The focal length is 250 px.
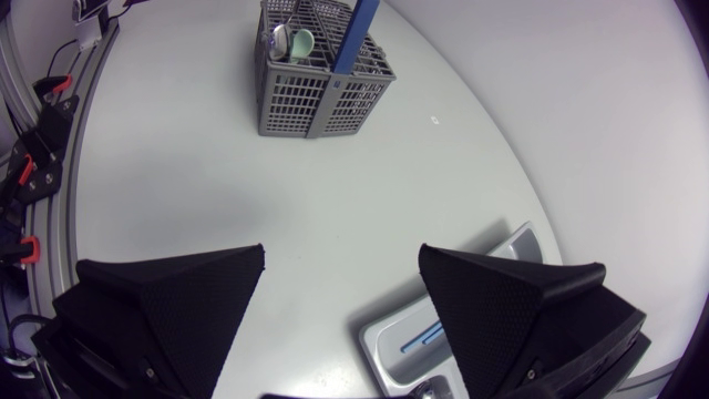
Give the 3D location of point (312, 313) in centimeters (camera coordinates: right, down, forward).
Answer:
(-3.3, 13.1, 23.7)

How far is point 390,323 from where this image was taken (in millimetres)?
224

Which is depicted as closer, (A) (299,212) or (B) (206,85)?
(A) (299,212)

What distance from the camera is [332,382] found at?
0.205 metres

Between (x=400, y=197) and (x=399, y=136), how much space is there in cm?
11.5

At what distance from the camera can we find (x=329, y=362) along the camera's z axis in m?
0.216

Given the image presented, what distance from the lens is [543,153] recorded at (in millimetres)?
496

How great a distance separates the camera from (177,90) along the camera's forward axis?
0.298 metres

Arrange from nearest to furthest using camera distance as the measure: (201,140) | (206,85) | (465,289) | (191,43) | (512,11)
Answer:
(465,289), (201,140), (206,85), (191,43), (512,11)

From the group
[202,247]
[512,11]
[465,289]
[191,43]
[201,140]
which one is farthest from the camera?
[512,11]

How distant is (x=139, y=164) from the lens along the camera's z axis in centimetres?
23.3

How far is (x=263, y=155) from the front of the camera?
11.90 inches

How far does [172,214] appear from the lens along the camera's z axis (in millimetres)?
228

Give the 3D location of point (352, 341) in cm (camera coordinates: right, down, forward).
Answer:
(0.9, 16.7, 23.5)

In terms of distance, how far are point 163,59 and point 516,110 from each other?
80.7 centimetres

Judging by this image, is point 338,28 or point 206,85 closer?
point 338,28

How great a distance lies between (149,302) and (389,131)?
1.320 feet

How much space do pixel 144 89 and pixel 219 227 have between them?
265 millimetres

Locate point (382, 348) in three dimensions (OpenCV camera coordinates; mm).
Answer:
(43, 182, 240)

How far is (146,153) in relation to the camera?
0.243m

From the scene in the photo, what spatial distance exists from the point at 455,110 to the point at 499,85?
0.637 ft

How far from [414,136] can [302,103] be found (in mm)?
222

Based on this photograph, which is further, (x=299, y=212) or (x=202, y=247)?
(x=299, y=212)
